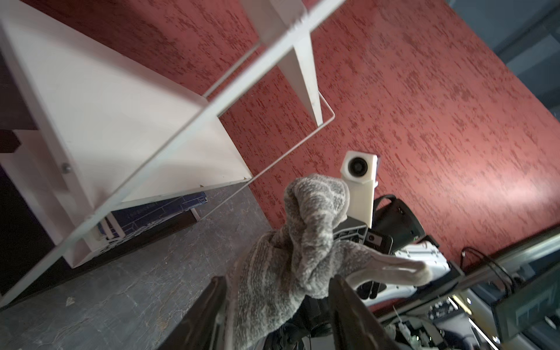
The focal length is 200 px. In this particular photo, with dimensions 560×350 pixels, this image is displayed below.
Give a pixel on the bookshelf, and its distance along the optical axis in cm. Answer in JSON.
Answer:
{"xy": [121, 115], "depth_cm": 19.9}

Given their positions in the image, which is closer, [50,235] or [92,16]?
[50,235]

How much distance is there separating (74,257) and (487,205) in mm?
1006

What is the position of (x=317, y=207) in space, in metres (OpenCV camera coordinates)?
(0.026, 0.021, 0.128)

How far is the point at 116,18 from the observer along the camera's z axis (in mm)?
456

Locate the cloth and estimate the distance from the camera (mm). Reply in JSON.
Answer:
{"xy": [302, 236], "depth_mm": 133}

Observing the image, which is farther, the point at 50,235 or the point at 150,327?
the point at 150,327

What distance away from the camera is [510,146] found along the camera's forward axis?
2.044 ft

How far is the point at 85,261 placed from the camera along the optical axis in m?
0.237

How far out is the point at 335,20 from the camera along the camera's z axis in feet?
2.581

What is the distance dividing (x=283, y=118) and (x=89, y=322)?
2.518 ft

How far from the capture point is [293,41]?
3.96 inches

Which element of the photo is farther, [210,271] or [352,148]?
[352,148]

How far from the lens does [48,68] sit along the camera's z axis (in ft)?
0.523

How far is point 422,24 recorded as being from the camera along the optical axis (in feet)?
2.291

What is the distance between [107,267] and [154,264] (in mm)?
66

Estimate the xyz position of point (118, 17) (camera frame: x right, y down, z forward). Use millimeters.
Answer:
(-371, -342, 457)

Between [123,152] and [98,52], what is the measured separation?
0.136 metres

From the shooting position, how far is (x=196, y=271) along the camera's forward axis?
384mm
